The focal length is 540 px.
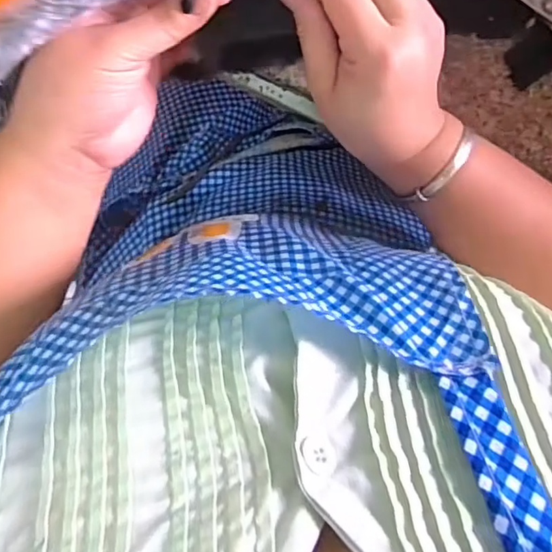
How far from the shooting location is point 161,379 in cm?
21.4

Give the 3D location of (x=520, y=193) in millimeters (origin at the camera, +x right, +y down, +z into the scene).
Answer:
(134, -48, 296)

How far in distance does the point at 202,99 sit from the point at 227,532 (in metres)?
0.385

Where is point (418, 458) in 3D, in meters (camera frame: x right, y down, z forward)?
(0.047, 0.056, 0.202)

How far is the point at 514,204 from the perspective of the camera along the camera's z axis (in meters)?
0.294

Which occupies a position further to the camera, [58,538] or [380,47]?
[380,47]

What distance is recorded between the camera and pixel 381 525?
190mm

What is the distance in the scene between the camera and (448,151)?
11.15 inches

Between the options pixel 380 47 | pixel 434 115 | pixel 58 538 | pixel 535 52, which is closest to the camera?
pixel 58 538

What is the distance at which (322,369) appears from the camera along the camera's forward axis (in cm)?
21.5

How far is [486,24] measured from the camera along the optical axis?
0.347m

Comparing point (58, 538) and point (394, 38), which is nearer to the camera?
point (58, 538)

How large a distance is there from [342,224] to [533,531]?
235mm

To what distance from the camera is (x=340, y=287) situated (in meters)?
0.239

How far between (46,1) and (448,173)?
0.211 m

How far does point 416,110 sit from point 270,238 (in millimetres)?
98

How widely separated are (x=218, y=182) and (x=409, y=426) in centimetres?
27.2

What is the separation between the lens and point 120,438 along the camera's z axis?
203 millimetres

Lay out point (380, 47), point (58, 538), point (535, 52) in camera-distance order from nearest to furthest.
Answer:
point (58, 538) → point (380, 47) → point (535, 52)

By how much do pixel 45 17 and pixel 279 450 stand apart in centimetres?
18.1

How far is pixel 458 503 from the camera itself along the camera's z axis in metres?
0.193

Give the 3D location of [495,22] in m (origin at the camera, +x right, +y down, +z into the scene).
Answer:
(0.152, -0.177, 0.346)
